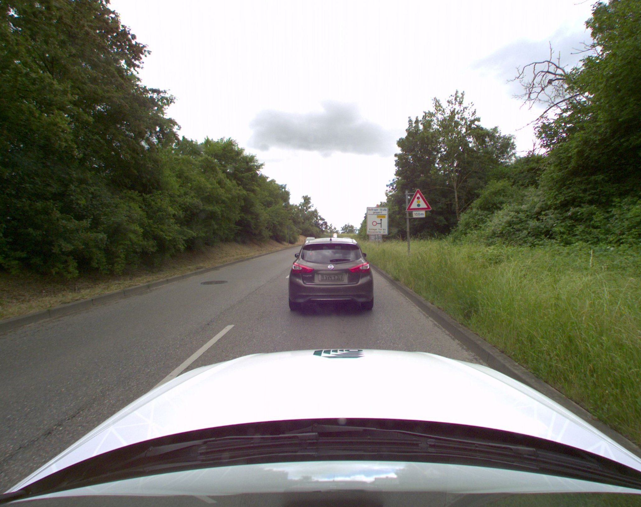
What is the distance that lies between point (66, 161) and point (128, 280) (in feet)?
12.6

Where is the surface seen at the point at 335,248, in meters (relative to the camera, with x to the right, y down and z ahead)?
(0.32, -0.11, 6.13)

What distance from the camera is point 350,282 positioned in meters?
5.91

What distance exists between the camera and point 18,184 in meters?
7.93

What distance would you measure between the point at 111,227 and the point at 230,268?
578cm

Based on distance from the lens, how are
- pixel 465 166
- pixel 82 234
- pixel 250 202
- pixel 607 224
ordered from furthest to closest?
pixel 465 166
pixel 250 202
pixel 607 224
pixel 82 234

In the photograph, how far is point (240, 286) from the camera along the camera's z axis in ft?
31.2

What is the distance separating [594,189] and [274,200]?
3022cm

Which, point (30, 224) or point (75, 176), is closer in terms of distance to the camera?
point (30, 224)

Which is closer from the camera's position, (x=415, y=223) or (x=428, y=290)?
(x=428, y=290)

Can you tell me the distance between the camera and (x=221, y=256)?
63.4 feet

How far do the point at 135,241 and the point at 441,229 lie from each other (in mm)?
27665

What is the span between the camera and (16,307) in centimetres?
636

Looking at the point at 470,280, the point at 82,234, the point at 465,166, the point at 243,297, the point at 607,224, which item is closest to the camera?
the point at 470,280

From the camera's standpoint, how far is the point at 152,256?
12.2 m

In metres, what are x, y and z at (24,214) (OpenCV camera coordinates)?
(-7.68, -1.01, 8.17)

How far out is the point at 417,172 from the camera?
33.4m

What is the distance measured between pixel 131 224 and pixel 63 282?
234cm

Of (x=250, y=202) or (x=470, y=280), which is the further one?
(x=250, y=202)

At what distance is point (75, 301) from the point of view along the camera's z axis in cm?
682

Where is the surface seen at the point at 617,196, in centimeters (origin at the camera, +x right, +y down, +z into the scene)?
(1150, -217, 1103)

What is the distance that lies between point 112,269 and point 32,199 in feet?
9.33

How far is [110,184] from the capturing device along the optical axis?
37.0 feet
